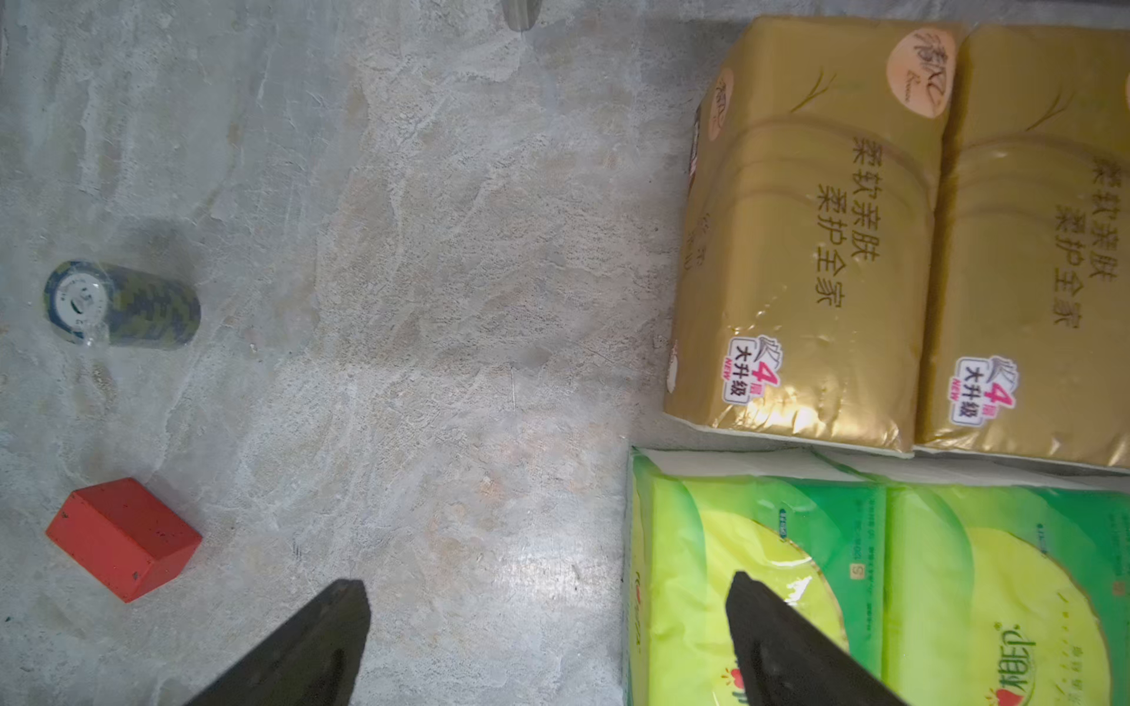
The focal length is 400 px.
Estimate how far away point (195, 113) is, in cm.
23.0
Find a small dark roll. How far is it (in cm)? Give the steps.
Location: (122, 304)
Opposite edges: (116, 345), (127, 268)
Size in pixels = sqrt((127 - 116)**2 + (345 - 268)**2) = 78 px
True size ~ 3.7 cm
Distance = focal length * true size / size in pixels = 400 * 3.7 / 78 = 19.0 cm
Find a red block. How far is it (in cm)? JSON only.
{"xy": [122, 536], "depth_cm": 20.5}
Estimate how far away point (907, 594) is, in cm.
15.5
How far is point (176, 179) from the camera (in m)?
0.23
